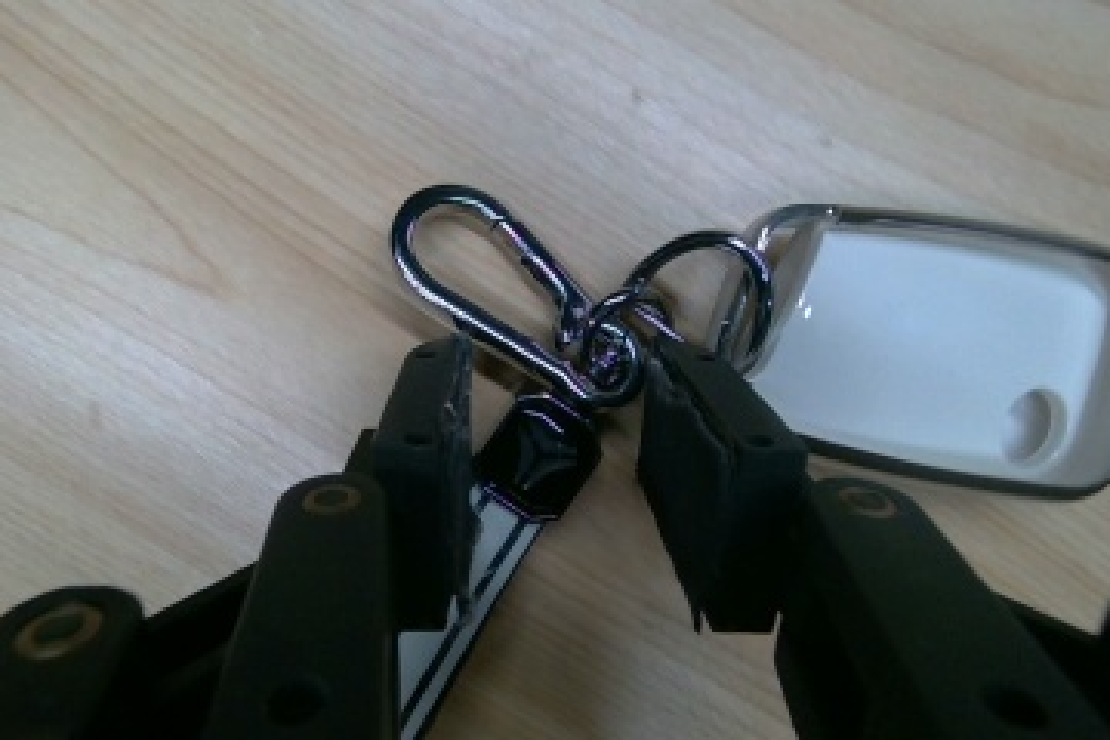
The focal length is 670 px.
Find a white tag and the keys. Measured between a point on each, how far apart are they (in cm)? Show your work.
White tag: at (957, 362), depth ≈ 11.4 cm
Keys: at (578, 362), depth ≈ 9.8 cm
Offset in the image plane ≈ 6.7 cm
Depth offset = 11.4 - 9.8 = 1.6 cm
Total distance = sqrt(offset in the image plane^2 + depth offset^2) = sqrt(6.7^2 + 1.6^2) = 6.9 cm
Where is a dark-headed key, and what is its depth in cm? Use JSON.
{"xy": [531, 464], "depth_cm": 10.6}
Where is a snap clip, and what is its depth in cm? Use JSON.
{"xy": [476, 279], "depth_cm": 11.2}
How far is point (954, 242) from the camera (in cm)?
11.2
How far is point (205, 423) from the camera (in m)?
0.112
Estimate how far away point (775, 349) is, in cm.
11.3
